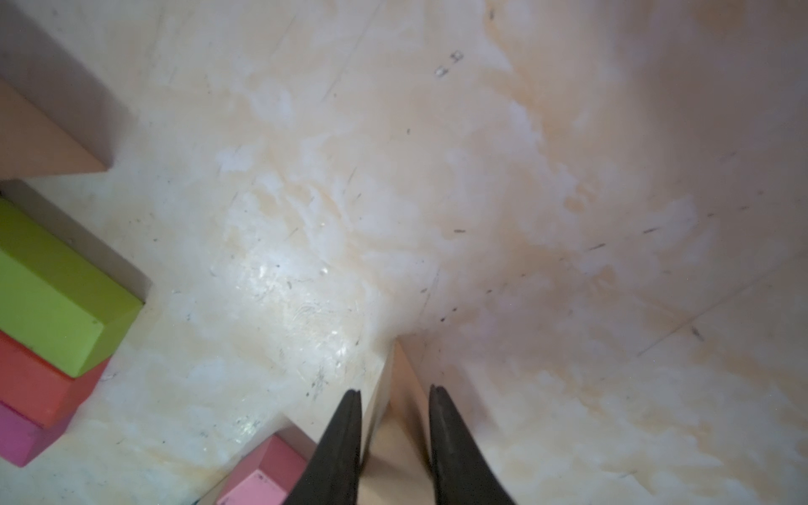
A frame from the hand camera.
From the fingertips, the distance to the pink block at <265, 476> comes to 0.065 m.
